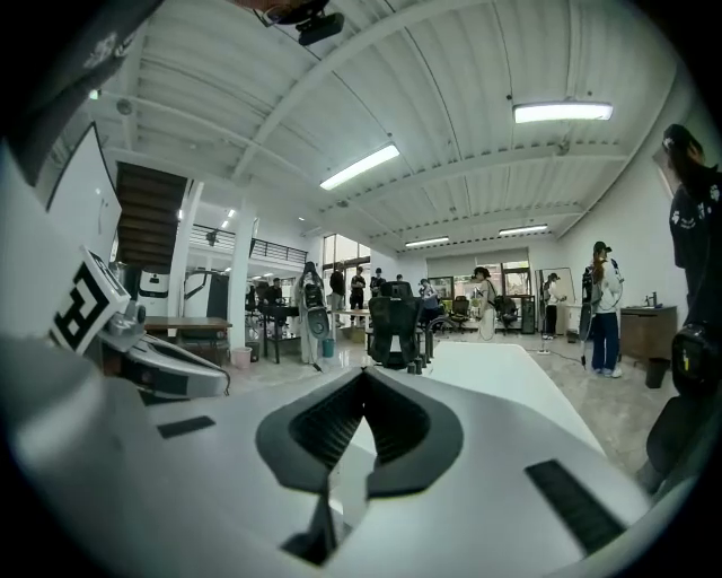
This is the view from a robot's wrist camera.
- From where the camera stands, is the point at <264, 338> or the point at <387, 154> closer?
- I'd say the point at <387, 154>.
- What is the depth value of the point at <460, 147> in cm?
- It's about 166 centimeters away.
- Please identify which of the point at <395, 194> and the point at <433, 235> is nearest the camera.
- Closer: the point at <395, 194>
